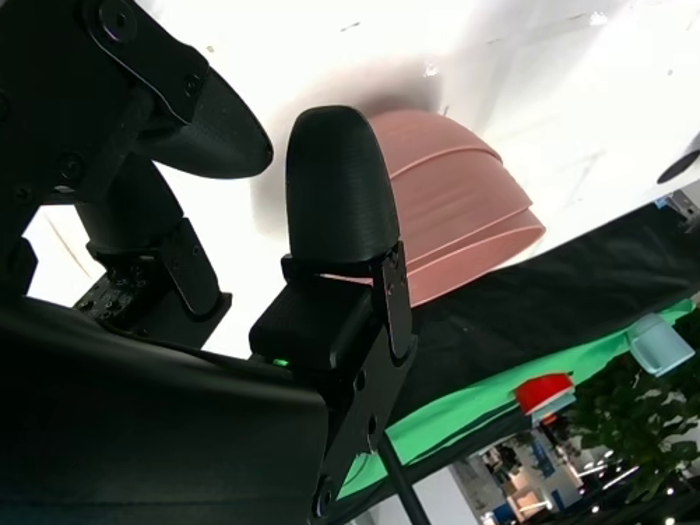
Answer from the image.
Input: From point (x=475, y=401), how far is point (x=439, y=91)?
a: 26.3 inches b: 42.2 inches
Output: a
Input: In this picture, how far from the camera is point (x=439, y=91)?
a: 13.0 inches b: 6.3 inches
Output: a
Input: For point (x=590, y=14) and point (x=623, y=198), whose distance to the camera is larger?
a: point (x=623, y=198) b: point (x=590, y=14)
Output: a
